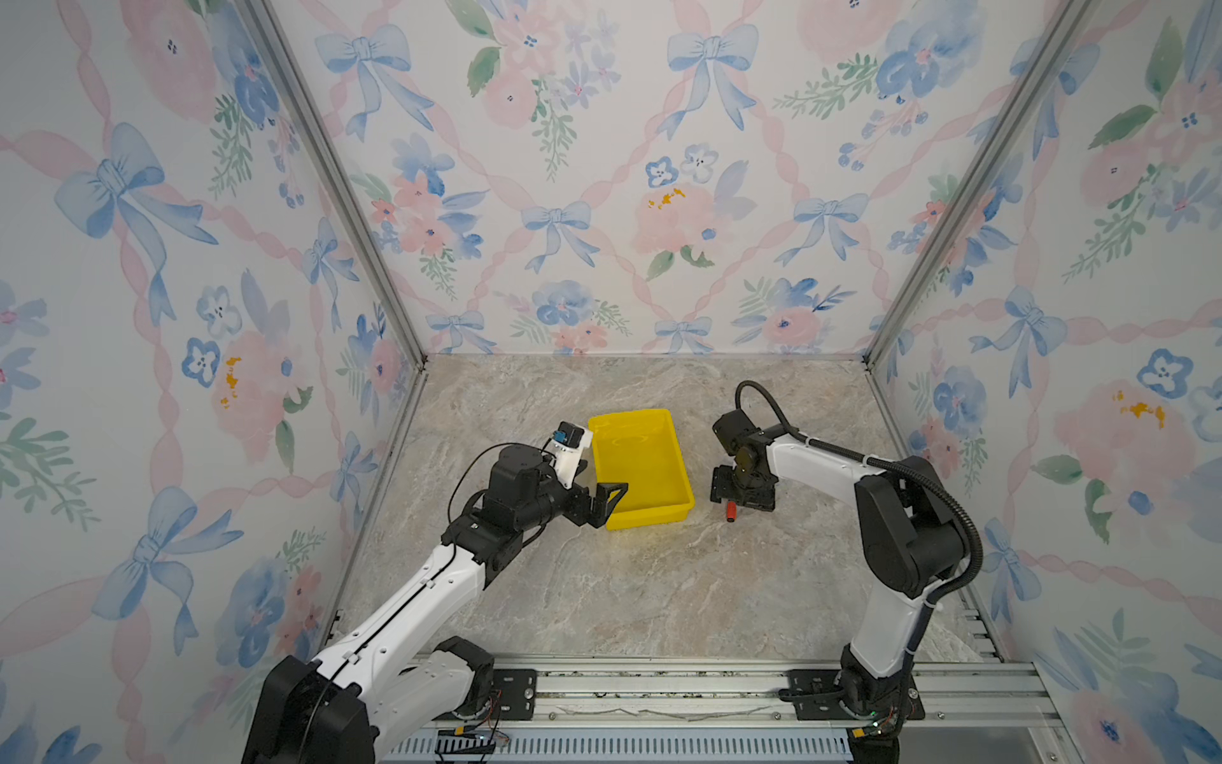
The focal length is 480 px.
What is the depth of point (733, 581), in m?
0.876
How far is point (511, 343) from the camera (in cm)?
123.0
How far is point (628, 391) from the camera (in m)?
1.161
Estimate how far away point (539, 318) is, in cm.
117.0
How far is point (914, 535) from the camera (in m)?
0.504
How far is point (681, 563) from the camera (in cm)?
89.3
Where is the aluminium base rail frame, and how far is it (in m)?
(724, 683), 0.777 m
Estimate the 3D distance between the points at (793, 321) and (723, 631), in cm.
74.6
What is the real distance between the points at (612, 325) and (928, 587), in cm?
85.1
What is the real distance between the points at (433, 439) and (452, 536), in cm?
56.3
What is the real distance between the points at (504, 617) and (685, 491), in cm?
39.6
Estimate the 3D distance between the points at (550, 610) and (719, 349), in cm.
76.3
